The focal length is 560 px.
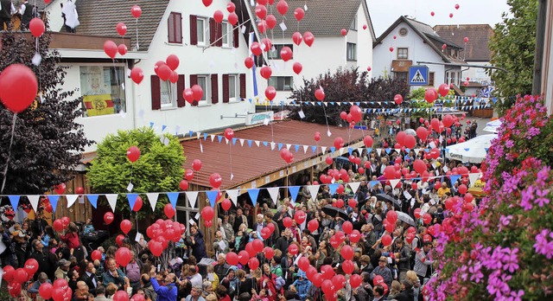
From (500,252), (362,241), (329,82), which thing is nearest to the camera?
(500,252)

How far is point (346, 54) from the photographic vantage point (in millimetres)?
38656

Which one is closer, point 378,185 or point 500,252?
point 500,252

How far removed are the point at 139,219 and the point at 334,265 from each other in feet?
21.9

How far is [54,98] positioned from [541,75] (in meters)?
9.42

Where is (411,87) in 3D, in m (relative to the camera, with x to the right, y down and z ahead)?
(11.27, -5.22, 46.75)

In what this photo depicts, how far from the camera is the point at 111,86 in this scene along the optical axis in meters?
17.8

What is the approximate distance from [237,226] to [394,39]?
37915mm

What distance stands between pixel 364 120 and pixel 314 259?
25.6m

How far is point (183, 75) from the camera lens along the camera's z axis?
21.1 m

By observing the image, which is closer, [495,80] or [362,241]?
[362,241]

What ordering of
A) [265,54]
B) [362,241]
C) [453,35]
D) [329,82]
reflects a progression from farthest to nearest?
1. [453,35]
2. [329,82]
3. [265,54]
4. [362,241]

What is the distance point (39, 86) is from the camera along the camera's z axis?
11.5m

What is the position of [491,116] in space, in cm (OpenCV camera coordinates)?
(2223, -353, 5806)

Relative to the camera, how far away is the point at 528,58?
14.8 m

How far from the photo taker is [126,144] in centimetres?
1469

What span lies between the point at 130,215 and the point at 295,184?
8.23 m

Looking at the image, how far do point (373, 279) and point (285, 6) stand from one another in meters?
8.34

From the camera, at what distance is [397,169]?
51.6 feet

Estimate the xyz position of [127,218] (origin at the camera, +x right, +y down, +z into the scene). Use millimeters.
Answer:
(-4168, 1897, 15680)

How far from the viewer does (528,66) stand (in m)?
14.9

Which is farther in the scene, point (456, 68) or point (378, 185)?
point (456, 68)

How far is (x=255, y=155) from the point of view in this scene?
19.7 metres
